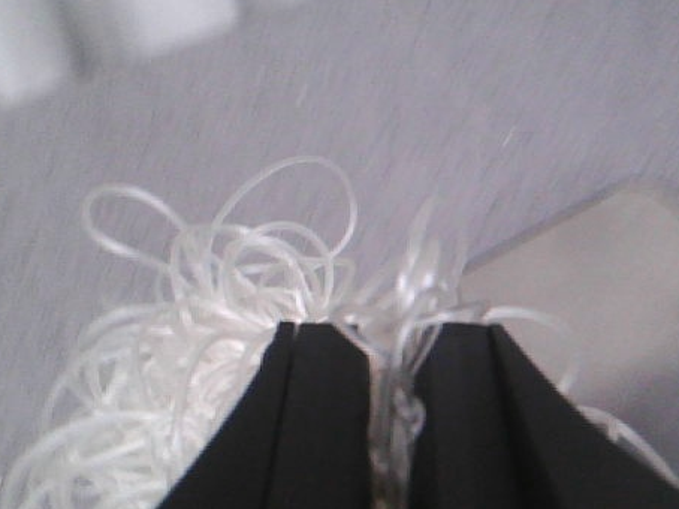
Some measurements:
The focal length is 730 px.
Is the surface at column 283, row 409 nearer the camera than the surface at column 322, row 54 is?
yes

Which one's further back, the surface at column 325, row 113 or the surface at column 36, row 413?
the surface at column 325, row 113

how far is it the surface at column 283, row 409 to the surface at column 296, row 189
0.385 metres

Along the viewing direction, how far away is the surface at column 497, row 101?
0.509 metres

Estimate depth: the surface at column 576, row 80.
0.518 metres

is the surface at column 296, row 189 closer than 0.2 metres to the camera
no

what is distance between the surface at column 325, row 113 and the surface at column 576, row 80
0.184 metres

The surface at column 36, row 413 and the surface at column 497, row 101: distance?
0.345 metres

